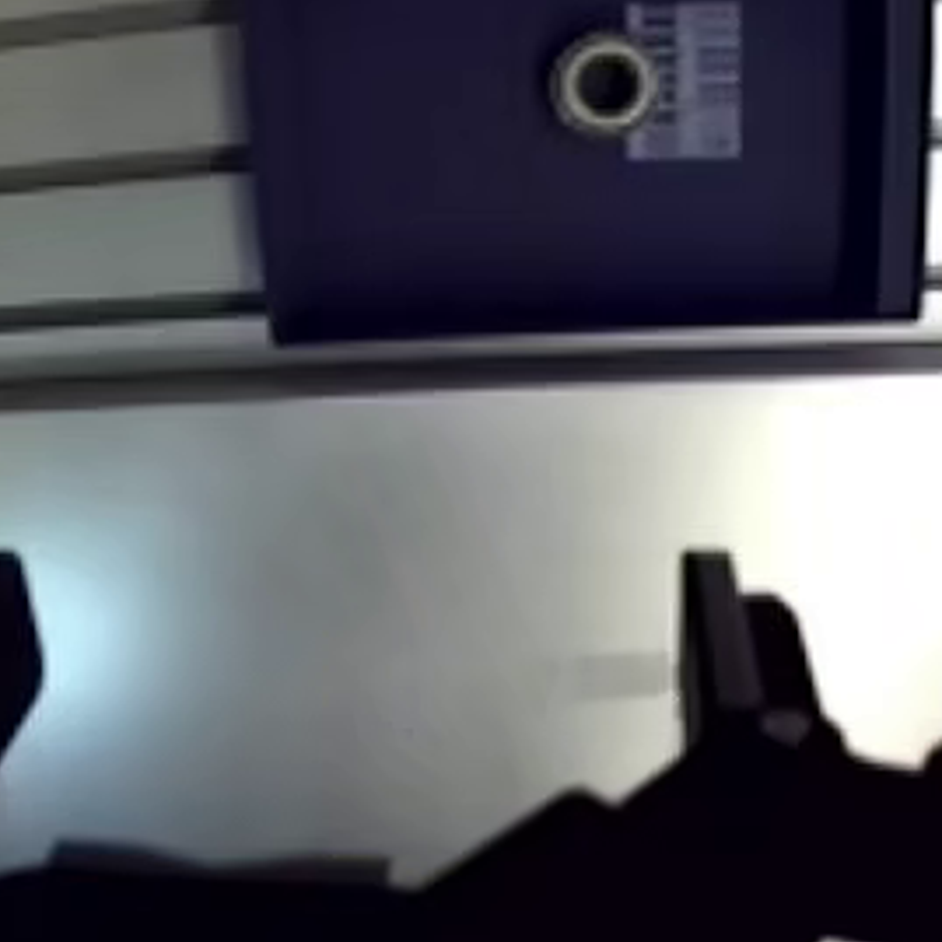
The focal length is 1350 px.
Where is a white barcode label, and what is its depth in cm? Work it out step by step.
Location: (688, 33)
Edges: (684, 5), (684, 159)
Apparent span = 159 - 5 = 154 px
True span ≈ 5.0 cm
Depth = focal length * true span / apparent span = 1350 * 5.0 / 154 = 43.8 cm
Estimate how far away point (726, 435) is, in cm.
46.1
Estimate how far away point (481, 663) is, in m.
0.494
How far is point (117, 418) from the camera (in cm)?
44.8
